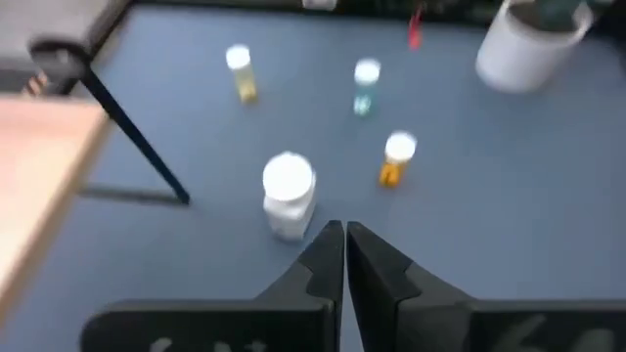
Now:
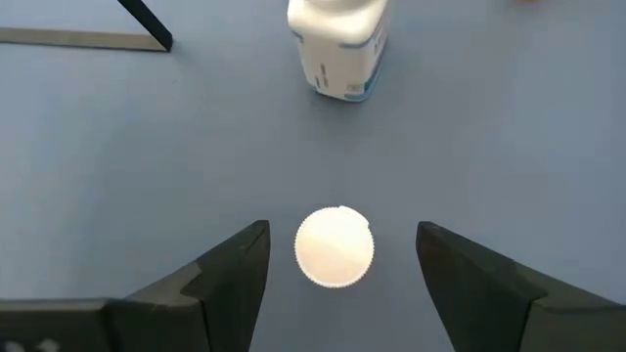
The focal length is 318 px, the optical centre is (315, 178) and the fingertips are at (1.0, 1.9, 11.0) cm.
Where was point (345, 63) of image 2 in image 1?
[292, 227]
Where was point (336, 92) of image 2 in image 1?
[288, 238]
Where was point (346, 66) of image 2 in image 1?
[293, 228]
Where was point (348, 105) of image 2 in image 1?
[295, 243]
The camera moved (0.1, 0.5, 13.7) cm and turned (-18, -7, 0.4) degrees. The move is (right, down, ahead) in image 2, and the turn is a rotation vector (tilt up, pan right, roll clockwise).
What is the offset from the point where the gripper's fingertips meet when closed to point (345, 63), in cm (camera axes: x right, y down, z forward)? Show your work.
In image 1: (292, 227)
Lens distortion: small
With the camera's turn undone = (292, 227) rotated by (18, 7, -0.4) degrees = (331, 126)
Shift in y = 126 - 63 = 63 px
Pixels from centre = 126 - 178 = -52 px
Depth = (focal length * move down - pixels from centre * move ahead) / shift = (318 * 0.5 - (-52) * 13.7) / 63 = (159 - (-712.4)) / 63 = 871.4 / 63 = 13.8 cm
Right of the camera = (x - centre x) * depth / focal length = (345 - 315) * 13.8 / 318 = 1.3 cm
Down from the camera = (y - centre y) * depth / focal length = (63 - 178) * 13.8 / 318 = -5.0 cm
Offset = (right, down, depth) - fingertips = (1.3, -5.0, 13.8) - (1.0, 1.9, 11.0) = (0.3, -6.9, 2.8) cm
Would the fingertips close on that exact spot? no
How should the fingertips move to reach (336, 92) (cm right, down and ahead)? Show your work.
In image 1: (288, 238)
Lens distortion: small
With the camera's turn undone = (288, 238) rotated by (18, 7, -0.4) degrees = (327, 137)
Shift in y = 137 - 92 = 45 px
Pixels from centre = 137 - 178 = -41 px
Depth = (focal length * move down - pixels from centre * move ahead) / shift = (318 * 0.5 - (-41) * 13.7) / 45 = (159 - (-561.7)) / 45 = 720.7 / 45 = 16.0 cm
Right of the camera = (x - centre x) * depth / focal length = (336 - 315) * 16.0 / 318 = 1.1 cm
Down from the camera = (y - centre y) * depth / focal length = (92 - 178) * 16.0 / 318 = -4.3 cm
Offset = (right, down, depth) - fingertips = (1.1, -4.3, 16.0) - (1.0, 1.9, 11.0) = (0.1, -6.2, 5.0) cm
Would the fingertips close on that exact spot? no
